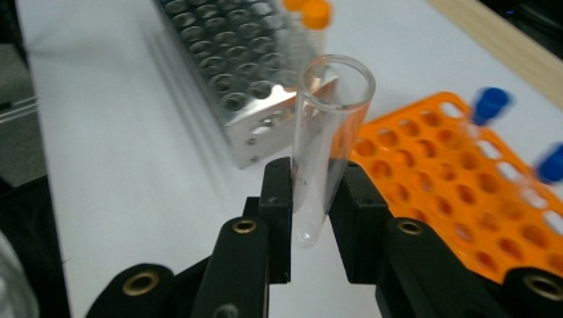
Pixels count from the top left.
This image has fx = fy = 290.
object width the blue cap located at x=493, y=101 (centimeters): 1.3
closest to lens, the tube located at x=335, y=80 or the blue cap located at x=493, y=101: tube
